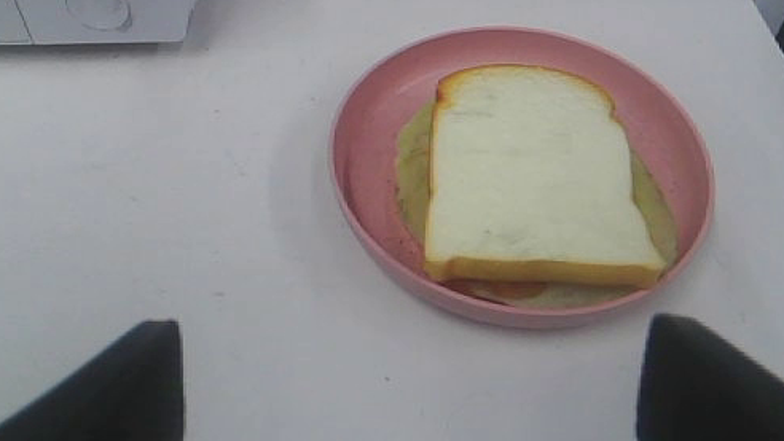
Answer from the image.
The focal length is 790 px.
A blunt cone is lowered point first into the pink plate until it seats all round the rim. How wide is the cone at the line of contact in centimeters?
about 20.0 cm
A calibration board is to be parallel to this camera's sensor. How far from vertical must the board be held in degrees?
about 53°
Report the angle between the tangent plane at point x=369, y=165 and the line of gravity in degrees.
about 76°
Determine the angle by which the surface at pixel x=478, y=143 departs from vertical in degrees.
about 89°
